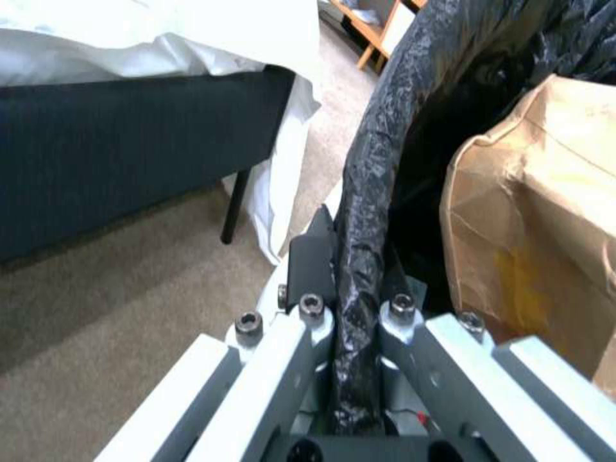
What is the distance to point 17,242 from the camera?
1.052ft

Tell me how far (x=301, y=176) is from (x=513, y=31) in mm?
858

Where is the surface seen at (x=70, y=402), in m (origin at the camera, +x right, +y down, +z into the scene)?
(-0.340, 0.187, 0.444)

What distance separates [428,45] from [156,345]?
564mm

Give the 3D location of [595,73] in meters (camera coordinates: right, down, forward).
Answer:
(0.143, -0.058, 0.155)

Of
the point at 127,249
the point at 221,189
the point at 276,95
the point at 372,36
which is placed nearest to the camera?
the point at 276,95

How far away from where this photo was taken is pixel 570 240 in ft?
0.385

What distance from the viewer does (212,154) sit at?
0.484m

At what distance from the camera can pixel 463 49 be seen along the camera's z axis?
119 millimetres

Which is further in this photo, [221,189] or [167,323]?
[221,189]

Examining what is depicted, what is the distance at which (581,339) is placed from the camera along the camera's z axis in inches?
4.74

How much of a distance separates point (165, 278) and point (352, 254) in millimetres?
599

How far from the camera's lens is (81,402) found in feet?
1.474

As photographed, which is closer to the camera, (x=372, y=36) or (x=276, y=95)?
(x=276, y=95)

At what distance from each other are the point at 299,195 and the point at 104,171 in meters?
0.617

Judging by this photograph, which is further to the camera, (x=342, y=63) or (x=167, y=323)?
(x=342, y=63)

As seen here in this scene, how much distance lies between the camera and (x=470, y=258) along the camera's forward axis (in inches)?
5.72

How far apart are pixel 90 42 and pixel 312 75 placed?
0.882 feet

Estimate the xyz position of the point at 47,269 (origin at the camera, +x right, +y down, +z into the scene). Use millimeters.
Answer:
(-441, 53, 525)

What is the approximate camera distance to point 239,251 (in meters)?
0.730

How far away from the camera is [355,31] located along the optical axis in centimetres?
206.3

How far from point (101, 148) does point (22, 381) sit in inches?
11.83

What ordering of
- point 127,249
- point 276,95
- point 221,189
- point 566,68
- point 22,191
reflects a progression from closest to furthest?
1. point 566,68
2. point 22,191
3. point 276,95
4. point 127,249
5. point 221,189
